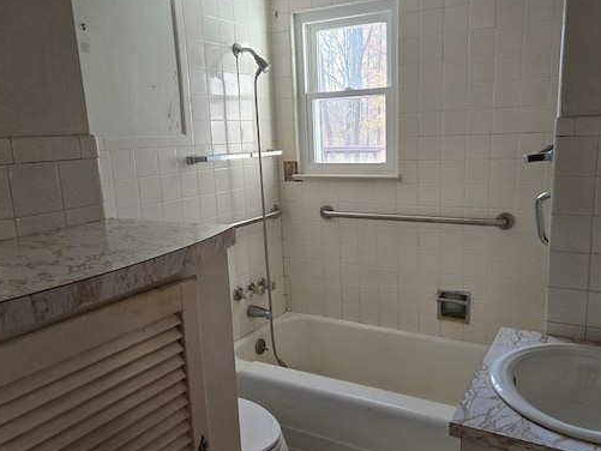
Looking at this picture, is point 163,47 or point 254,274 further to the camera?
point 254,274

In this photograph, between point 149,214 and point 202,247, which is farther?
point 149,214

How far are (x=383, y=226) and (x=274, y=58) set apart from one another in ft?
3.78

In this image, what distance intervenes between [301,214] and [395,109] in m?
0.81

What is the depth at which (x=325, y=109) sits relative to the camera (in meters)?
2.80

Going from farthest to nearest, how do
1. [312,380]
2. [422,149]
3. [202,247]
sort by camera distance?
[422,149] → [312,380] → [202,247]

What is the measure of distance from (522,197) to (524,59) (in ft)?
2.08

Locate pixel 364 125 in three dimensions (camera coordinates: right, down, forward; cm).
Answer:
(36, -56, 270)

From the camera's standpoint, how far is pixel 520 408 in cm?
115

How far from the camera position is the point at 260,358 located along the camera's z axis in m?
2.74

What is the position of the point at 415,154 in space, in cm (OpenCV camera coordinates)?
(60, -37, 250)

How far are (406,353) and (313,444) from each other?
2.70 feet

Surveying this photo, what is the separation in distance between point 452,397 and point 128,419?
6.85ft

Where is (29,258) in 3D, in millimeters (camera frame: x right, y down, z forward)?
(-468, 58, 865)

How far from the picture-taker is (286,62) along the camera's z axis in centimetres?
278

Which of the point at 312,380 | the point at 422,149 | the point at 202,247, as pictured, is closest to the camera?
the point at 202,247

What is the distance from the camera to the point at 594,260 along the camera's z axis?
144 centimetres

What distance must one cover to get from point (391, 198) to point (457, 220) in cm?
39

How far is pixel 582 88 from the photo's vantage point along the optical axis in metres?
1.40

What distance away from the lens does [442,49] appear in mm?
2337

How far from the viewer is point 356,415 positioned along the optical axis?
191 centimetres

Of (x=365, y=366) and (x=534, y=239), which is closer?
(x=534, y=239)

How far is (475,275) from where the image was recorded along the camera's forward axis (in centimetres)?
245
